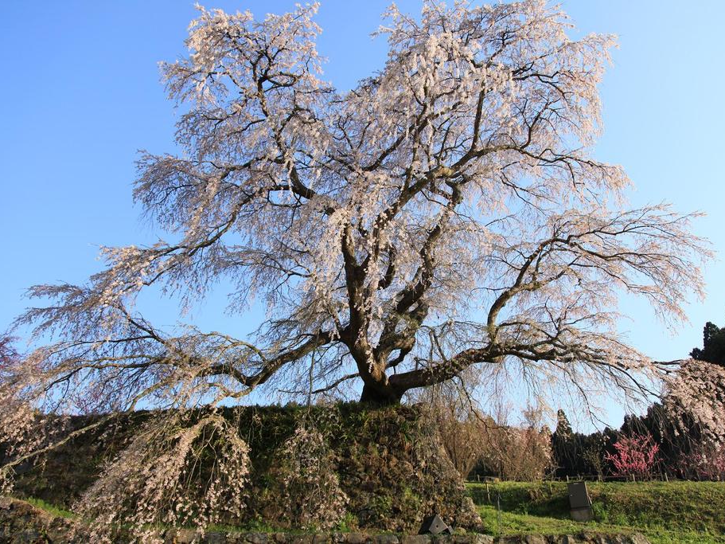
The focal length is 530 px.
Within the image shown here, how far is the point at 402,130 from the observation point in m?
8.83

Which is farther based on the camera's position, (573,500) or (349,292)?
(573,500)

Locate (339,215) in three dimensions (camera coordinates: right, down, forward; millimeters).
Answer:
(-300, -737, 6936)

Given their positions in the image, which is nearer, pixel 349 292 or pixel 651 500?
pixel 349 292

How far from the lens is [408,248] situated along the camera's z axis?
8.29 metres

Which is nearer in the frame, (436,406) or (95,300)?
(95,300)

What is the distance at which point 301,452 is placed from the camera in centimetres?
762

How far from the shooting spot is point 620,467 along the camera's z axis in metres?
18.4

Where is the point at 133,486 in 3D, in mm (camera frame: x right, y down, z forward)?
(-2536, 2369, 5908)

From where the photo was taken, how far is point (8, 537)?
6862 mm

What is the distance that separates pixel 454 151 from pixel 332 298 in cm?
361

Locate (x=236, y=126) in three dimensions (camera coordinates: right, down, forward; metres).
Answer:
(-1.97, -2.28, 8.34)

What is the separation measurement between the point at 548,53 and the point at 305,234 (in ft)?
15.8

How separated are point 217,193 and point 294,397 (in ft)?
11.4

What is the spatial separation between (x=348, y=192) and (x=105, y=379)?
173 inches

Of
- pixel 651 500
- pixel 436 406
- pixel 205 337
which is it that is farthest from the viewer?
pixel 651 500

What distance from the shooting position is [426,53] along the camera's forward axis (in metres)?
7.50

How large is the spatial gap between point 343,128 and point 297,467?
17.7ft

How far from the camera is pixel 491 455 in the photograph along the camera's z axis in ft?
46.8

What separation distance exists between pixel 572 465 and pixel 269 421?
17127mm

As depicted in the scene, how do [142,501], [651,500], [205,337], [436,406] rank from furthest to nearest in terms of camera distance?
[651,500] → [436,406] → [205,337] → [142,501]

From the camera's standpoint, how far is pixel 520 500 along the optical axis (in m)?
12.5

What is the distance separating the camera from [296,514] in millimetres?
7778
